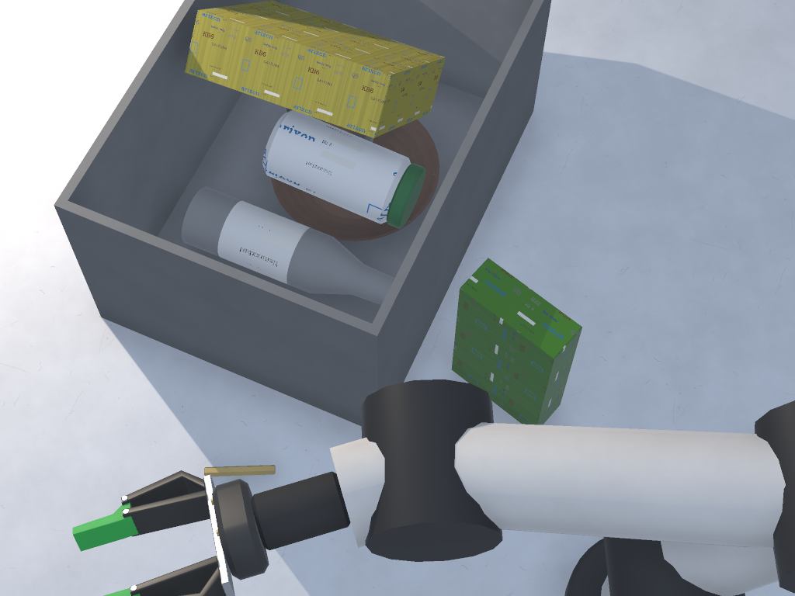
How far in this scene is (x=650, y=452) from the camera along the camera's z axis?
1.003 metres

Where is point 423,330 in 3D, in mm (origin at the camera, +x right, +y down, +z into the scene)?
(25, 32, 1361)

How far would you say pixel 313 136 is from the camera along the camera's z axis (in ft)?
4.399

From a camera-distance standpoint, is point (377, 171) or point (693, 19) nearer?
point (377, 171)

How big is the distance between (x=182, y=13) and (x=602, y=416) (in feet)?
1.781

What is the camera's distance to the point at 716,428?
134.5 centimetres

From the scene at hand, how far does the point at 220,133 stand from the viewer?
1486 millimetres

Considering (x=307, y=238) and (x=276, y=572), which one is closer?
(x=276, y=572)

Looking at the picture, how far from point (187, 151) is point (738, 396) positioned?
1.948 ft

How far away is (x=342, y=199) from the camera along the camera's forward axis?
1346 mm

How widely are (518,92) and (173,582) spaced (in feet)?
1.917

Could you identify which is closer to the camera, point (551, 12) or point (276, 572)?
point (276, 572)

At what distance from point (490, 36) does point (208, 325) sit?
16.09 inches

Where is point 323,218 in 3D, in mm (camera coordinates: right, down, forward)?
(-75, -80, 1430)

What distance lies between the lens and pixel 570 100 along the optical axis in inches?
59.46

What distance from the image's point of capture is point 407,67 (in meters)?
1.282

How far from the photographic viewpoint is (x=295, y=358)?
126.5 cm
